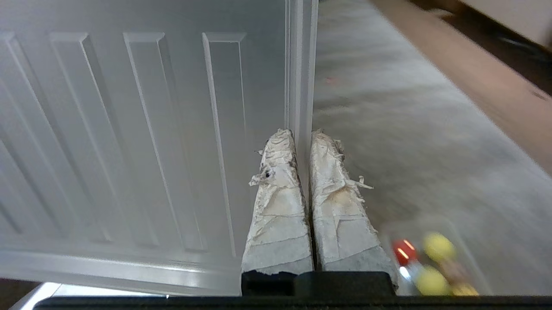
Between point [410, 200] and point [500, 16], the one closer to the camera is point [410, 200].
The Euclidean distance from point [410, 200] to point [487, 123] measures fifty-one centimetres.
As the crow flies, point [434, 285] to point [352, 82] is ninety-one centimetres.
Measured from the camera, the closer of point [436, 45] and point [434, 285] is point [434, 285].
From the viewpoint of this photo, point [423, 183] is eighty-eight centimetres away.
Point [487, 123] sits one hundred four centimetres from the camera.
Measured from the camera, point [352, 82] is one hundred twenty-eight centimetres away.
